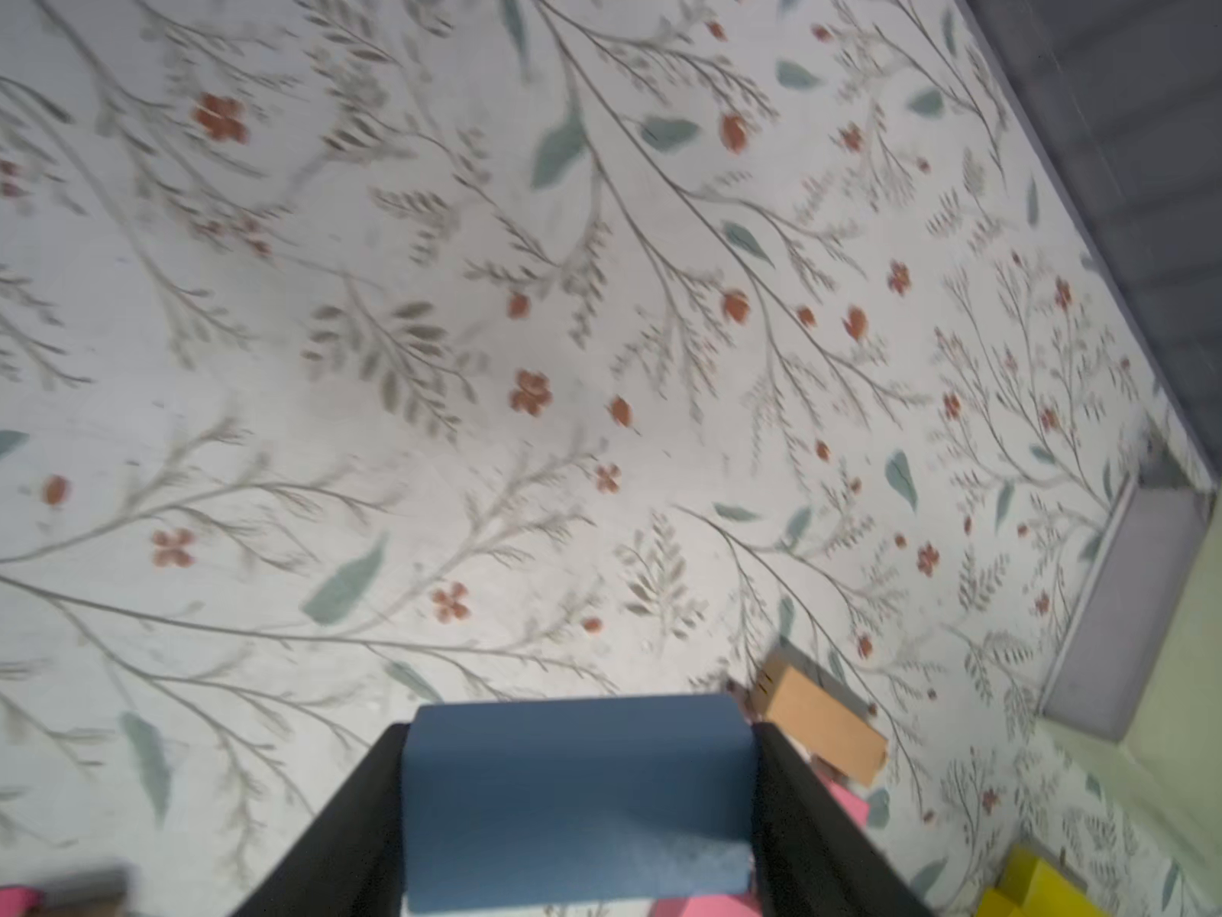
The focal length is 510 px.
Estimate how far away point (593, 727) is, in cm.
8.2
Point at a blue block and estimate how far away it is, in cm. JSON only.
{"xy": [560, 800], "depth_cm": 7.8}
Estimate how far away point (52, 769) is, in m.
0.148
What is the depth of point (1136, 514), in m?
0.337
